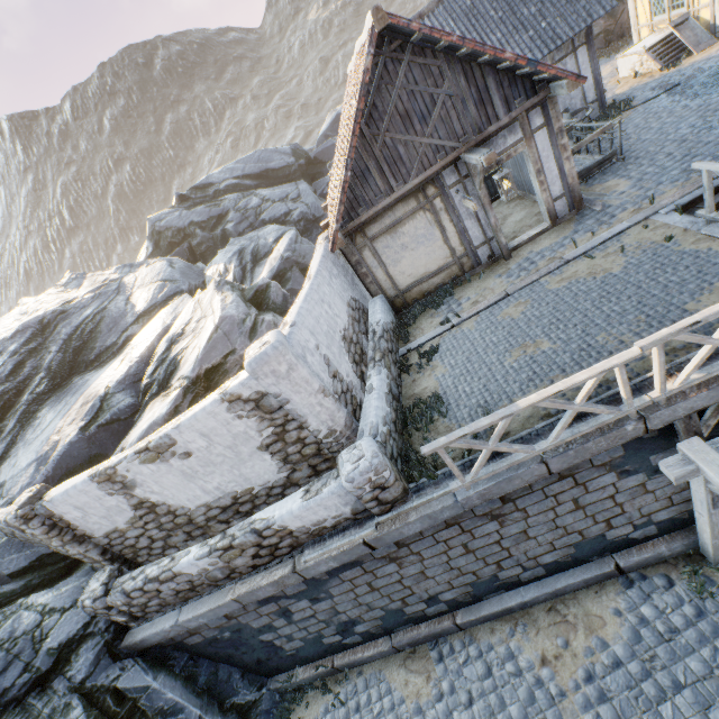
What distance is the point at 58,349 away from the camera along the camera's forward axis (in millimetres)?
15375

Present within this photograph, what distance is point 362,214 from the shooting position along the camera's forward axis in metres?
8.73

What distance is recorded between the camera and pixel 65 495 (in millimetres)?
6715

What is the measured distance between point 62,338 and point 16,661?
12863 mm

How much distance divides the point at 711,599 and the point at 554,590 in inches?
87.8

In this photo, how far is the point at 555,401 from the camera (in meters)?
4.79

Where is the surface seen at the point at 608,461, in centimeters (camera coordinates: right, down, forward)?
(386, 158, 558)

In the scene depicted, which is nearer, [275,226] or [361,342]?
[361,342]

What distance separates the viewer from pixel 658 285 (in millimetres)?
6363

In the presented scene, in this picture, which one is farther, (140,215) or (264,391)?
(140,215)

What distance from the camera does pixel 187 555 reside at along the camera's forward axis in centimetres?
677

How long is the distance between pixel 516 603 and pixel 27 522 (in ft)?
30.6

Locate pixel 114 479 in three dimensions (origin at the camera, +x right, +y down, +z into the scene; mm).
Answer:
(-4494, 2191, 6582)

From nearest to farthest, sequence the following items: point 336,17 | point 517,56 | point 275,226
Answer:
point 517,56, point 275,226, point 336,17

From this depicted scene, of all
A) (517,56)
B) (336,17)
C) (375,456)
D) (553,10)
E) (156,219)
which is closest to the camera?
(375,456)

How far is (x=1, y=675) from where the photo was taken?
21.6 feet

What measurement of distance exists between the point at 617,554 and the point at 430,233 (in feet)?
25.9

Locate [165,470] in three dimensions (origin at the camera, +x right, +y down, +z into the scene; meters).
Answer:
(-3.54, 2.02, 6.56)

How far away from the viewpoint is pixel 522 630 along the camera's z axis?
666 centimetres

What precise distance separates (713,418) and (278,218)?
22.4m

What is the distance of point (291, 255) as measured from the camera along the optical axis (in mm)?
16844

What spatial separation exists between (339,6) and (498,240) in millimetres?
96114

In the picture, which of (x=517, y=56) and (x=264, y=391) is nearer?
(x=264, y=391)
